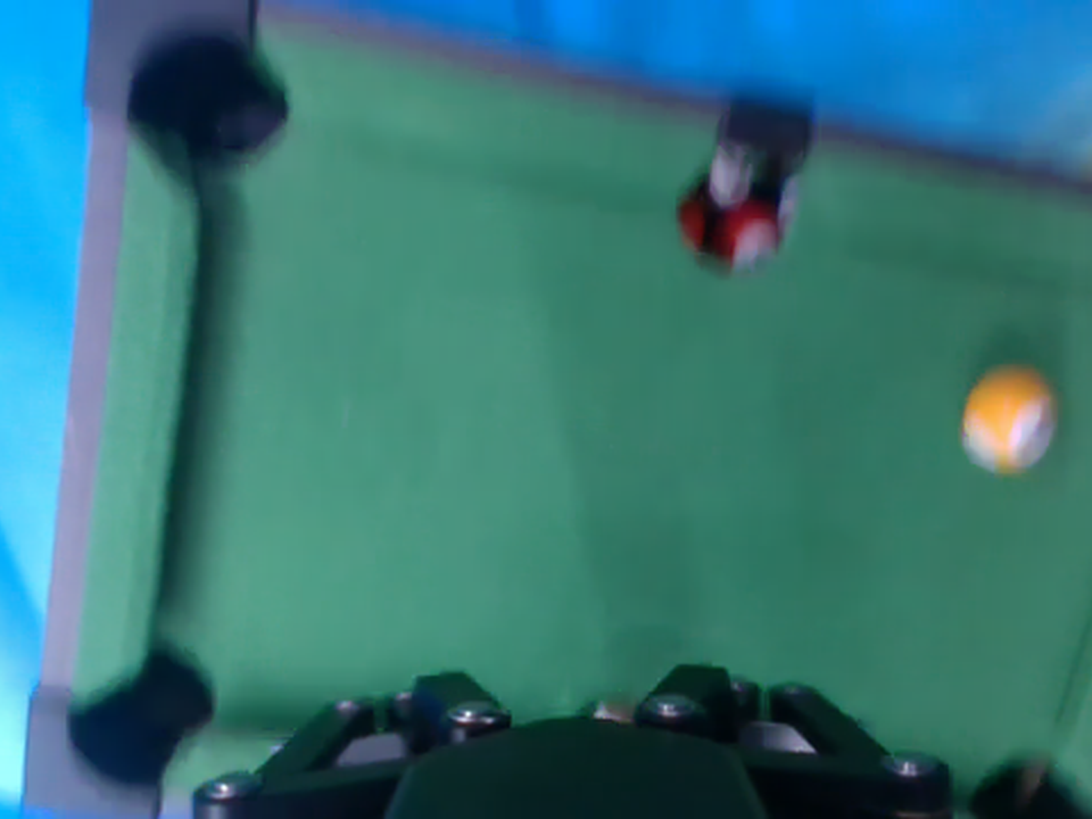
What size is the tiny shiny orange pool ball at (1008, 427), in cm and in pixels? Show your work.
True span ≈ 3.1 cm
Endpoints: (1008, 367), (1008, 472)
Span in pixels = 472 - 367 = 105 px
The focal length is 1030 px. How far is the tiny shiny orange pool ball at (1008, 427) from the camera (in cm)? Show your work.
Depth = focal length × true span / span in pixels = 1030 × 3.1 / 105 = 30.4 cm
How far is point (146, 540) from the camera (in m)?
0.289
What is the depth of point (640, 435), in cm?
31.3
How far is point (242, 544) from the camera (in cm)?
30.8
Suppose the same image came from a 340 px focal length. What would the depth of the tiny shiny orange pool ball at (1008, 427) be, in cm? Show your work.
Depth = focal length × true span / span in pixels = 340 × 3.1 / 105 = 10.0 cm
